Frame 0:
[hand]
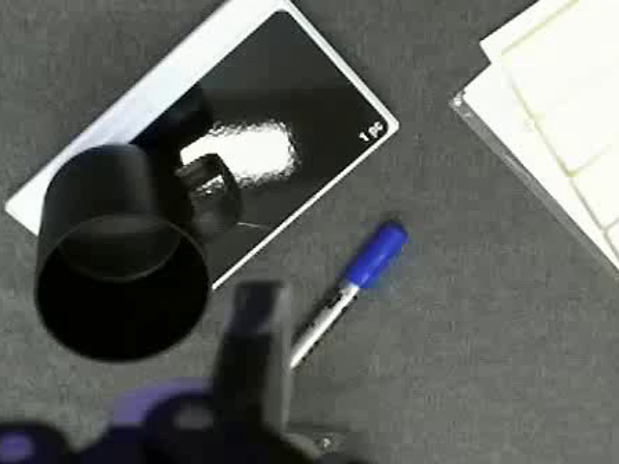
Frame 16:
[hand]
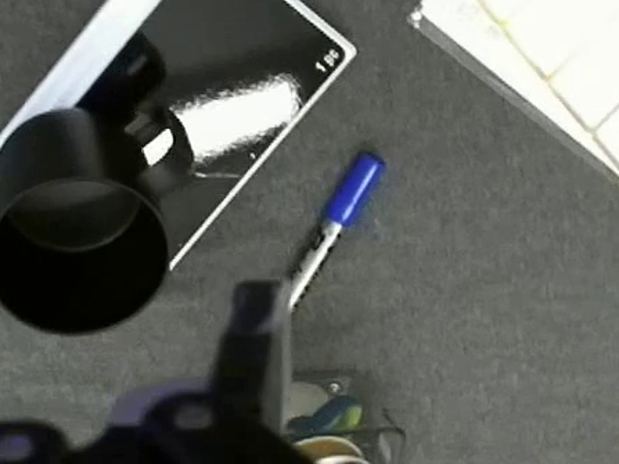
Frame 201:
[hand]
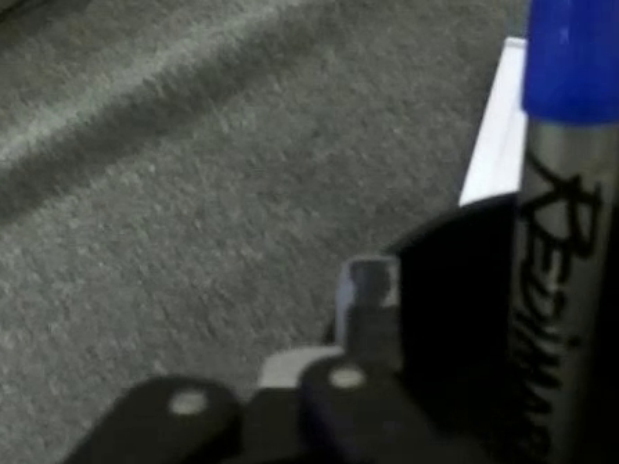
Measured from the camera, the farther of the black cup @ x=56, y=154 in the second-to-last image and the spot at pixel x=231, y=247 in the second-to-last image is the spot at pixel x=231, y=247 in the second-to-last image.
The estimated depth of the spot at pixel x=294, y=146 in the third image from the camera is 32.4 cm.
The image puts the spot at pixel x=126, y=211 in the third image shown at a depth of 32.3 cm.
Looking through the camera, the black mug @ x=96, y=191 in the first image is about 50.1 cm away.
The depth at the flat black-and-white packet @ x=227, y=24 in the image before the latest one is 54.8 cm.
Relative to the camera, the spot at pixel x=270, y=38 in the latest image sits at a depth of 33.5 cm.
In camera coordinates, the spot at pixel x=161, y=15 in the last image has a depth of 35.2 cm.
